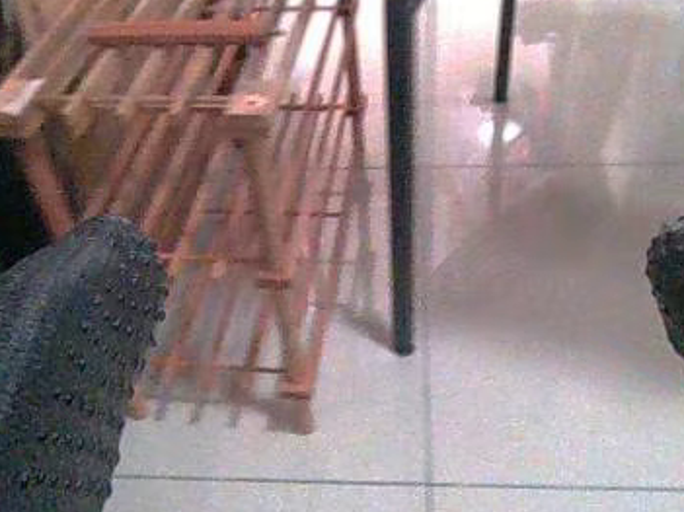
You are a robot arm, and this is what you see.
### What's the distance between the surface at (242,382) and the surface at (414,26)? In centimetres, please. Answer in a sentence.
The segment joining the surface at (242,382) and the surface at (414,26) has a length of 46.6 centimetres.

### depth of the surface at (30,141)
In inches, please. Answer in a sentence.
The surface at (30,141) sits 25.0 inches from the camera.

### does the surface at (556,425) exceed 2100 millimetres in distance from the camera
no

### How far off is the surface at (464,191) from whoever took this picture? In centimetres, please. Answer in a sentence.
In this image, the depth of the surface at (464,191) is roughly 113.3 centimetres.

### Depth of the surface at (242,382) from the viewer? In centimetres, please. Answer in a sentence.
In camera coordinates, the surface at (242,382) has a depth of 93.1 centimetres.

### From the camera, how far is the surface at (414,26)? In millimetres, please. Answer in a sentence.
The surface at (414,26) has a depth from the camera of 667 millimetres.

